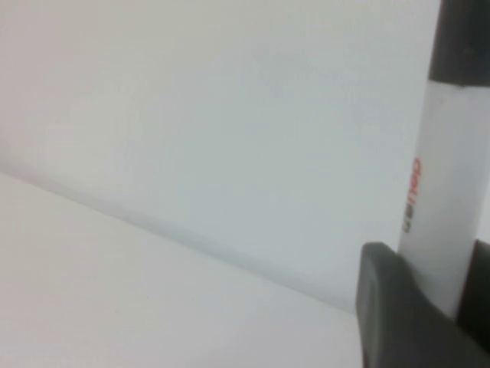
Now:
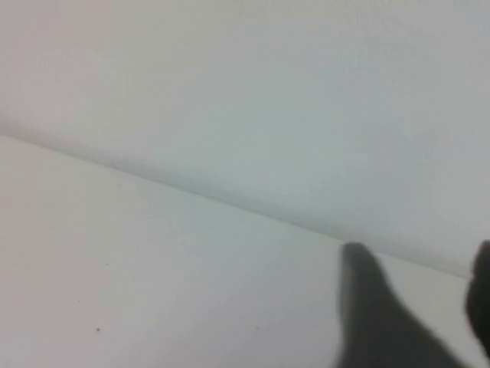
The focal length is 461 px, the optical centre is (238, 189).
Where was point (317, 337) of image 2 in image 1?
out of view
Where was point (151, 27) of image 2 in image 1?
[188, 100]
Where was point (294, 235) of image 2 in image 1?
[300, 308]
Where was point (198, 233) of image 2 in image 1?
[206, 295]
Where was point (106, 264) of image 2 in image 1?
[115, 315]
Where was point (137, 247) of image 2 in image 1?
[146, 302]
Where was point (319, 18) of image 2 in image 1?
[343, 107]
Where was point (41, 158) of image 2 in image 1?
[59, 210]
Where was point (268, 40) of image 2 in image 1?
[294, 121]
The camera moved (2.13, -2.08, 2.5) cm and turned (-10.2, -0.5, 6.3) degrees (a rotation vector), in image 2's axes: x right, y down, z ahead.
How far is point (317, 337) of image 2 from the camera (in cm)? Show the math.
Same point in image 1: out of view, so can't triangulate
Estimated depth ≈ 38.1 cm
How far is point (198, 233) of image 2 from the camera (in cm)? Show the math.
Same point in image 1: (206, 295)
Lens distortion: small
Corrected for the turn = (206, 295) rotated by (10.2, 0.5, -6.3) degrees = (218, 214)
Parallax in x = 218 - 198 = 20 px
Pixels from centre = 218 - 238 = -20 px
Depth = (focal length * move right - pixels from centre * move ahead) / parallax = (461 * 2.13 - (-20) * 2.5) / 20 = (981.93 - (-50)) / 20 = 1031.93 / 20 = 51.6 cm
